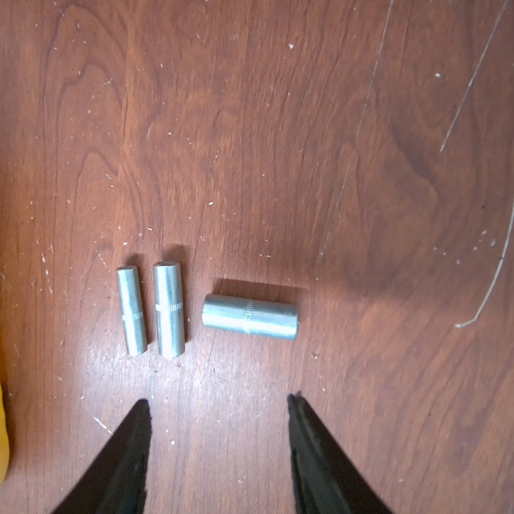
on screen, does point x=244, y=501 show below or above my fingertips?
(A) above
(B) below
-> B
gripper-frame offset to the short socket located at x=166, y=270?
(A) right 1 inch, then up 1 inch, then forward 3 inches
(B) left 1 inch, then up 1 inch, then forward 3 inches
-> B
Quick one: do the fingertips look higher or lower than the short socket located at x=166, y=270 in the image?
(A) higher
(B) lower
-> B
